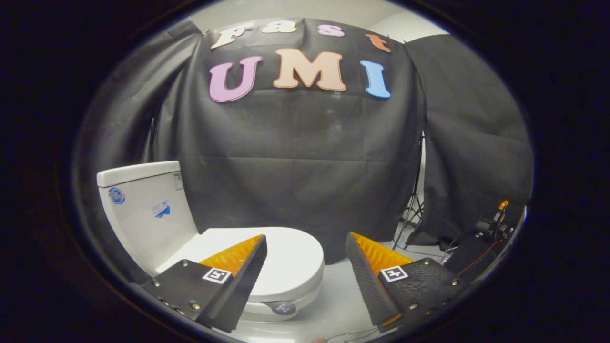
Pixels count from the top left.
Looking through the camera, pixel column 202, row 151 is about 25.6 inches away.
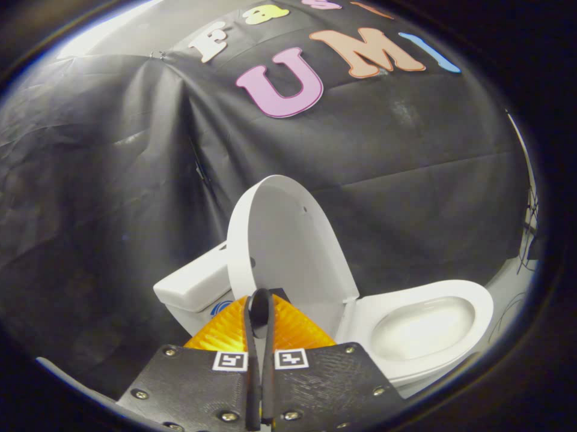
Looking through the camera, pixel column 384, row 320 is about 15.5 inches away.
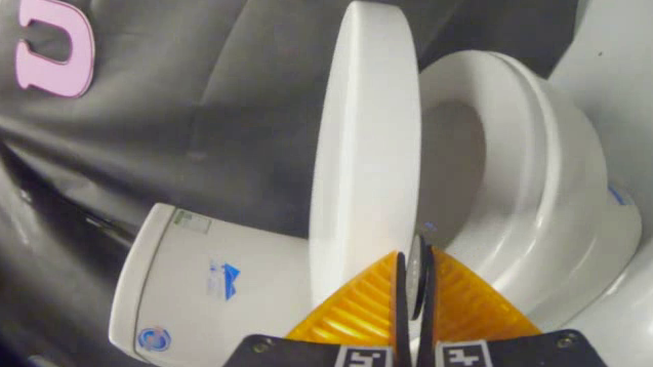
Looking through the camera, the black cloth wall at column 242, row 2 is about 21.4 inches away.
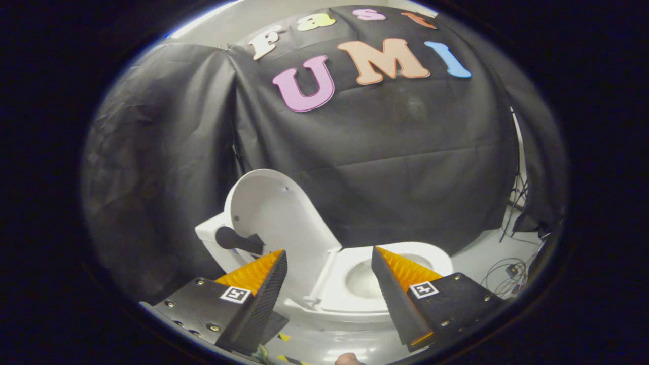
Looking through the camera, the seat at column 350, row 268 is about 19.8 inches away.
